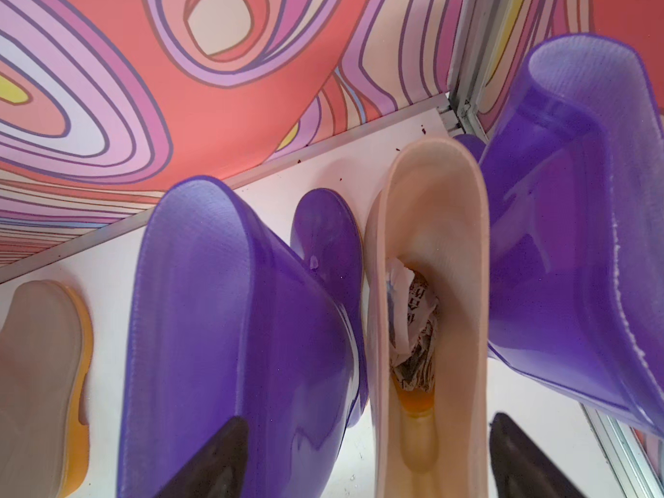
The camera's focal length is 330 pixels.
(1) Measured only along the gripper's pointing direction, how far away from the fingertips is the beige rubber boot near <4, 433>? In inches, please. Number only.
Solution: 5.7
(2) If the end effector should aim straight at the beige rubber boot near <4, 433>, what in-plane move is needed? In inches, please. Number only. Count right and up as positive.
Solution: -14.3, -8.2
